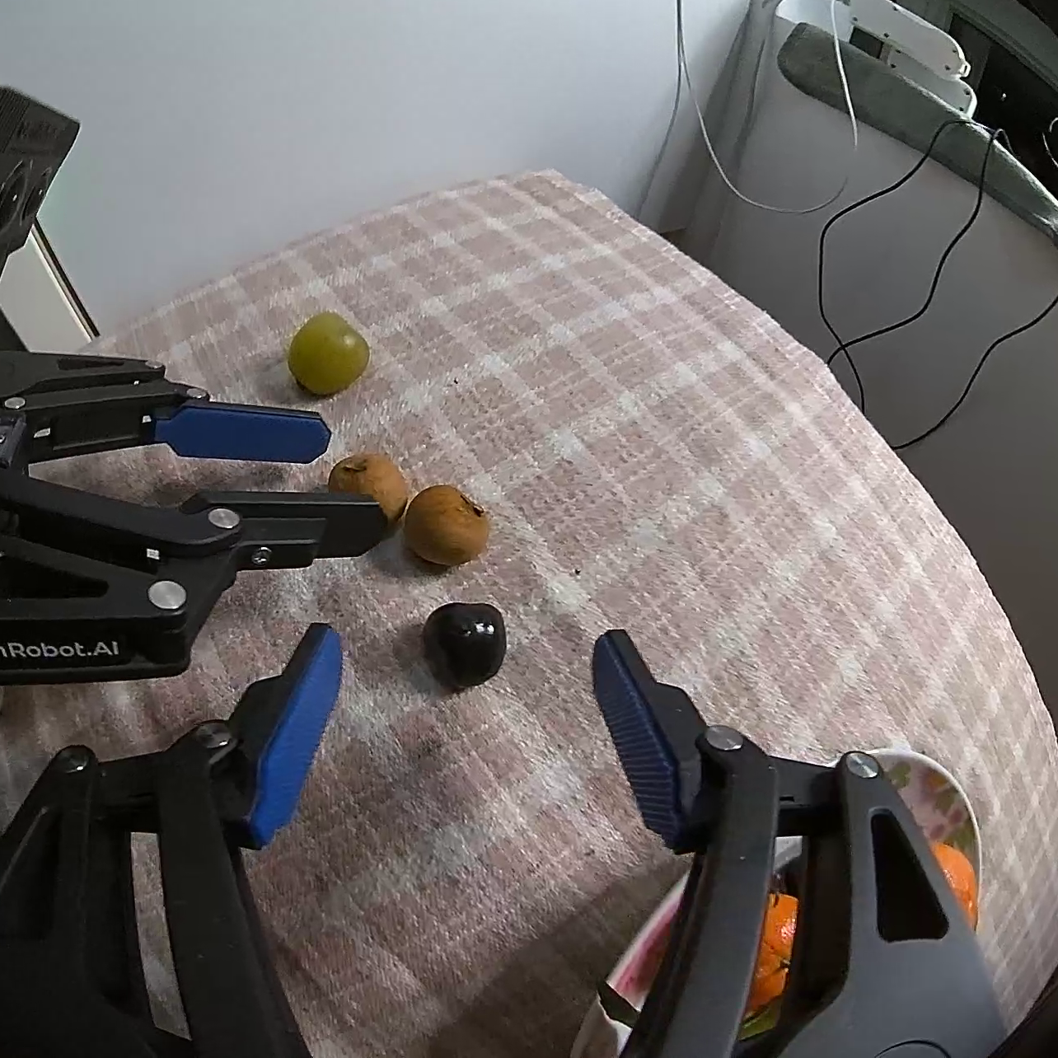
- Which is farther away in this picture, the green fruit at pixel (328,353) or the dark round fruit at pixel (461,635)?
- My answer is the green fruit.
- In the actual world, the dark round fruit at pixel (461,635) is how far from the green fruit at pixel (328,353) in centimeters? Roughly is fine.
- Roughly 12 cm.
